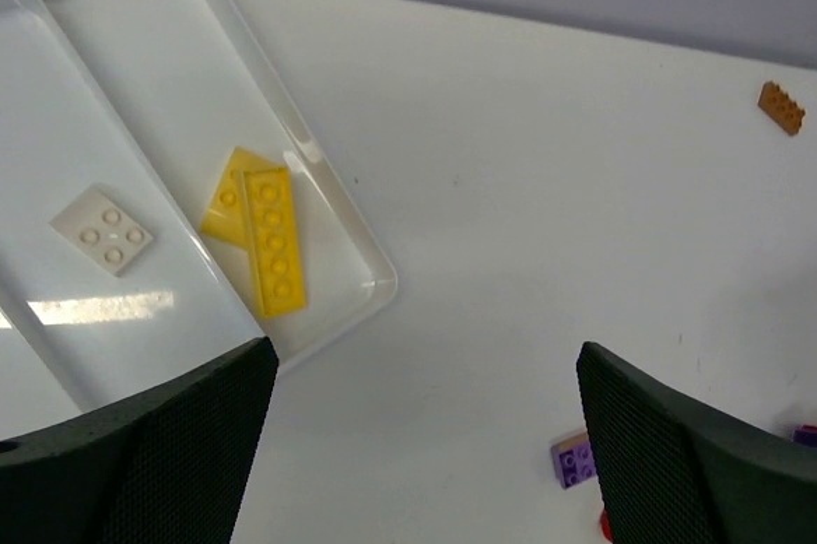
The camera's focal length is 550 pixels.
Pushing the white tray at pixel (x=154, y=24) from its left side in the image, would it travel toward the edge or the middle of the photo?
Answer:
the middle
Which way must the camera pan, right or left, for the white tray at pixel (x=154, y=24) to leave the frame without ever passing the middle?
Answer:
right
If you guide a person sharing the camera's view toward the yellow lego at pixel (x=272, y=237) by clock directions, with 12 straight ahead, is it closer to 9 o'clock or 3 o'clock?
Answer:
9 o'clock
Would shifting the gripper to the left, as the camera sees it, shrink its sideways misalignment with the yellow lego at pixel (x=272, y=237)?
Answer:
yes
